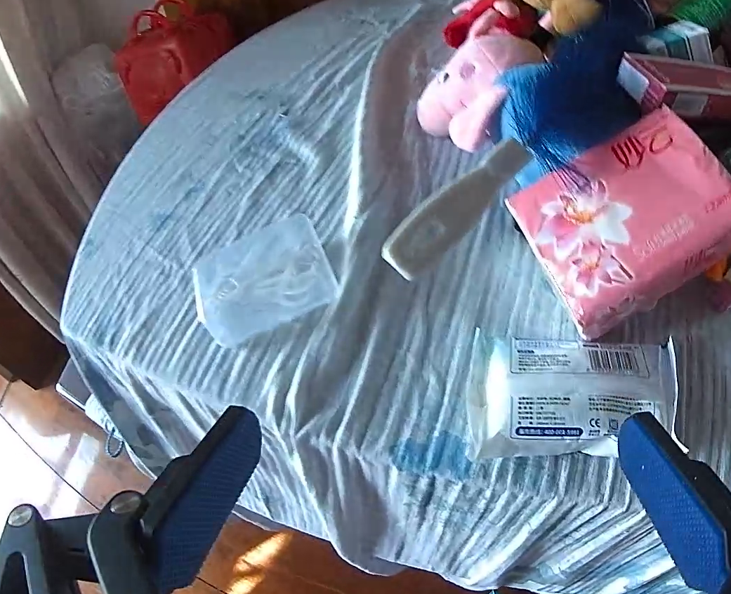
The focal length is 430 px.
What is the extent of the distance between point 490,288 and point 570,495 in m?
0.13

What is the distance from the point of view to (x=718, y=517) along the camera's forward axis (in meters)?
0.05

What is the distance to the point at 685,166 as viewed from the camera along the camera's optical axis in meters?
0.17

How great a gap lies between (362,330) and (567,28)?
26.5 cm

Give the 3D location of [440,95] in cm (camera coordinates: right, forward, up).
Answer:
(5.8, 32.6, 16.7)

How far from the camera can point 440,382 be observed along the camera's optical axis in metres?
0.22

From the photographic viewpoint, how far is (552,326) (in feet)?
0.74

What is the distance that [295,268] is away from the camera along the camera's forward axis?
0.28 metres

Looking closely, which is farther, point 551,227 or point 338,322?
point 338,322

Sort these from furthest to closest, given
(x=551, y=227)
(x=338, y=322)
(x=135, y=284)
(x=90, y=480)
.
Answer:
(x=90, y=480) > (x=135, y=284) > (x=338, y=322) > (x=551, y=227)

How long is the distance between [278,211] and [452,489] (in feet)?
0.79

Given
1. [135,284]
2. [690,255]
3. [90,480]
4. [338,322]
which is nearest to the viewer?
[690,255]

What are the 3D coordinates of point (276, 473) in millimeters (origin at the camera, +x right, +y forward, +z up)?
(-64, 274, -119)

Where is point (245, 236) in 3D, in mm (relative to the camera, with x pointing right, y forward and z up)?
(-94, 326, 46)

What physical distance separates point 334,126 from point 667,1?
364 millimetres

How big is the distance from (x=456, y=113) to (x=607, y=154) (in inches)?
5.77

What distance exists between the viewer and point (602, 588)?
247 millimetres

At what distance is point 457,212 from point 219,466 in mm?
123

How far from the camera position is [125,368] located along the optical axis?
0.28 m

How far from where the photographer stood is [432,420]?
21.2 centimetres

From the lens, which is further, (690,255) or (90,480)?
(90,480)

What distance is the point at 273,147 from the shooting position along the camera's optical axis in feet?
1.30

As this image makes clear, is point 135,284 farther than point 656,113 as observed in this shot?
Yes
